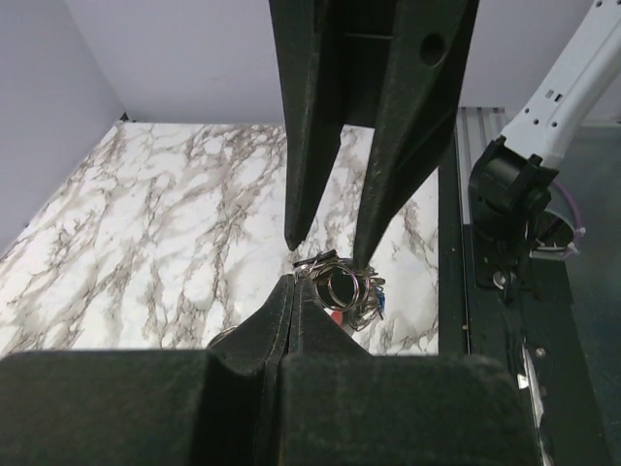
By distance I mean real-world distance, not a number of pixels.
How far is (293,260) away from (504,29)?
0.512 m

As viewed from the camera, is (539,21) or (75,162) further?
(75,162)

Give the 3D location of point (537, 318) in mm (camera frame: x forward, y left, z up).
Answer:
(462, -275, -100)

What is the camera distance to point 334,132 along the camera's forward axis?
6.67 inches

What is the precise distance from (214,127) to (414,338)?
594 millimetres

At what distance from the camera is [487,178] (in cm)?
45.7

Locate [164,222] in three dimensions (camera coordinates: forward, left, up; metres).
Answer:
(0.642, 0.252, 0.025)

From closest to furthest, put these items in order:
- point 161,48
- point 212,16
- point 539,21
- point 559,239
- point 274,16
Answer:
point 274,16
point 559,239
point 539,21
point 212,16
point 161,48

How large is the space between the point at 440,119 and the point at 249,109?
737 mm

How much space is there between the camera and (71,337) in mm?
520

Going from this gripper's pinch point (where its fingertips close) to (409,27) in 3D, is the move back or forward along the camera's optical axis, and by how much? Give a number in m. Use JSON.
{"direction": "back", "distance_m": 0.030}

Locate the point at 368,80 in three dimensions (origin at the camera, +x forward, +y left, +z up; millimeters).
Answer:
(169, -25, 70)

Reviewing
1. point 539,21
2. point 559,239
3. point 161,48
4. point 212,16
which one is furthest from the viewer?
point 161,48

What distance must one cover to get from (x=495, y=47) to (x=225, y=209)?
536mm

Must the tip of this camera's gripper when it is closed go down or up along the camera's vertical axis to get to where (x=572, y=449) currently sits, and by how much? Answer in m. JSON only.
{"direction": "down", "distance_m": 0.192}

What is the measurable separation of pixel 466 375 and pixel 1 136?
2.673ft

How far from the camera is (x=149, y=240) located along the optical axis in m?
0.620

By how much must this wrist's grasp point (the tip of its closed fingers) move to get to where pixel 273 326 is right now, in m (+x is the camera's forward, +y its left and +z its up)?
(-0.056, 0.003, -0.003)

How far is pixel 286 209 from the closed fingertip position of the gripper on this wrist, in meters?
0.030

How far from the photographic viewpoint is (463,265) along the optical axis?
52.8 centimetres

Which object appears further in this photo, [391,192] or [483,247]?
[483,247]

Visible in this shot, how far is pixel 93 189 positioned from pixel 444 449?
0.819 meters

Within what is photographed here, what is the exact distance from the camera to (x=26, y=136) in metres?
0.666

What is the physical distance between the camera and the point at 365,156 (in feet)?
2.267

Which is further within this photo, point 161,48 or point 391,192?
point 161,48

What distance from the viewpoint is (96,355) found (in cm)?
3.4

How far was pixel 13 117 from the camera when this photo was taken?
2.096ft
